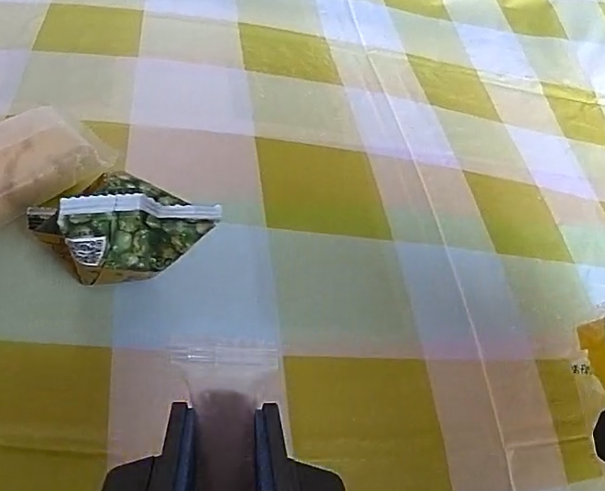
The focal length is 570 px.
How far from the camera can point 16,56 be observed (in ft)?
0.82

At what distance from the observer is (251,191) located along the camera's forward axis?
235 millimetres

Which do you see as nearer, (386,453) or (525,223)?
(386,453)

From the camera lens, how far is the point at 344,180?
258 mm

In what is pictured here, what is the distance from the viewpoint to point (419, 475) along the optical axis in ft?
0.58

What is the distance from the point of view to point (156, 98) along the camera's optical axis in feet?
0.84

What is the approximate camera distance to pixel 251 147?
10.00 inches

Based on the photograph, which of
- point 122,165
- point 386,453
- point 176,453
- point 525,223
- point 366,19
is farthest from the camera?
point 366,19

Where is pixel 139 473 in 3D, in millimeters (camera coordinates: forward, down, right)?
(91, 40, -28)

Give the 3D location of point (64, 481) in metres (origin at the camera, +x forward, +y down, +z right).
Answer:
(0.140, 0.067, -0.066)

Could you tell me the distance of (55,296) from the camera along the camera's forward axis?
6.94 inches

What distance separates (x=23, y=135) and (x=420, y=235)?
6.79 inches

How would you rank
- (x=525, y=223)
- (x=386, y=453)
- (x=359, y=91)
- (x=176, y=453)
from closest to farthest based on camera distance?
(x=176, y=453) < (x=386, y=453) < (x=525, y=223) < (x=359, y=91)

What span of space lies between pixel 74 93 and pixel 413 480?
21.9 centimetres

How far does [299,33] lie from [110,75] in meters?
0.13

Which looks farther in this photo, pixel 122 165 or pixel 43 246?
pixel 122 165

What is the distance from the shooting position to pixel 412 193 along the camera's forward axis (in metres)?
0.27

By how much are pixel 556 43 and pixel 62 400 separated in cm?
44.5

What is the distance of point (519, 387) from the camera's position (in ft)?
0.70

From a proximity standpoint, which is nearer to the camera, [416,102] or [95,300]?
[95,300]

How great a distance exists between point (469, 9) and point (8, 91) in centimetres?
35.2

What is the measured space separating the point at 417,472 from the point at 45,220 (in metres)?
0.15

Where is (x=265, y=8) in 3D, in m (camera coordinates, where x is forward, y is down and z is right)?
(0.343, -0.153, -0.020)
